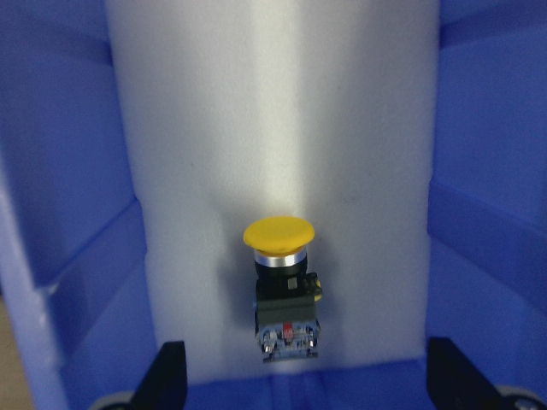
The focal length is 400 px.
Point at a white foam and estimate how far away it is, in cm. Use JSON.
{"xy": [267, 108], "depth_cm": 21.9}
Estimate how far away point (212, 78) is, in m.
0.214
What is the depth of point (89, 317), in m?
0.155
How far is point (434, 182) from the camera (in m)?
0.230
